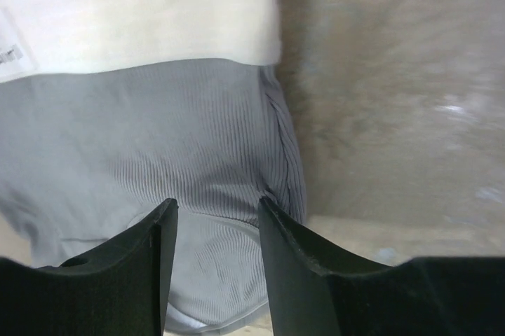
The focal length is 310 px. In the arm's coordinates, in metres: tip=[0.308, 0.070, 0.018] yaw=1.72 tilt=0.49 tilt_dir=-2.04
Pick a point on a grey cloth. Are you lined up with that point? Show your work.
Grey cloth: pixel (70, 148)
Where the gripper would land: (224, 194)
Offset right in the picture ≈ -0.102 m
Offset up in the picture ≈ 0.004 m
Picture right, in the arm's axes = (cos(yaw), sin(yaw)) = (cos(1.72), sin(1.72)) = (-0.149, 0.989)
Picture up, in the arm's axes = (-sin(yaw), cos(yaw)) = (-0.989, -0.149)
Move = offset right * picture right + offset up * picture up = -0.102 * (-0.149, 0.989) + 0.004 * (-0.989, -0.149) = (0.011, -0.101) m
Target = tip + move = (0.308, 0.070) + (0.011, -0.101) = (0.319, -0.031) m
Length of the move = sqrt(0.011^2 + (-0.101)^2) = 0.102 m
Lined up (within 0.02 m)? 0.102 >= 0.02, so no
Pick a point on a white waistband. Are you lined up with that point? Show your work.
White waistband: pixel (0, 41)
Where the gripper would land: (224, 194)
Offset right in the picture ≈ -0.123 m
Offset up in the picture ≈ 0.065 m
Picture right, in the arm's axes = (cos(yaw), sin(yaw)) = (cos(1.72), sin(1.72)) = (-0.149, 0.989)
Picture up, in the arm's axes = (-sin(yaw), cos(yaw)) = (-0.989, -0.149)
Move = offset right * picture right + offset up * picture up = -0.123 * (-0.149, 0.989) + 0.065 * (-0.989, -0.149) = (-0.046, -0.131) m
Target = tip + move = (0.308, 0.070) + (-0.046, -0.131) = (0.262, -0.061) m
Length of the move = sqrt((-0.046)^2 + (-0.131)^2) = 0.139 m
Lined up (within 0.02 m)? 0.139 >= 0.02, so no
